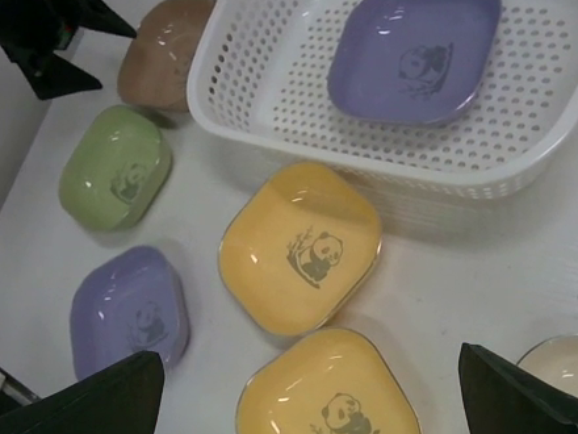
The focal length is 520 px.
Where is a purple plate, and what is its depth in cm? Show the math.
Pixel: (414, 48)
Endpoints: (346, 25), (483, 67)
Size in the image = sqrt((483 - 346)^2 + (67 - 25)^2) = 143 px
Physical size: about 13.3 cm
Distance from the camera = focal length * physical size / size in the image = 520 * 13.3 / 143 = 48.4 cm
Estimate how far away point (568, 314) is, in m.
0.376
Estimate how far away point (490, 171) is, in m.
0.336
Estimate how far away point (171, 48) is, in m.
0.640
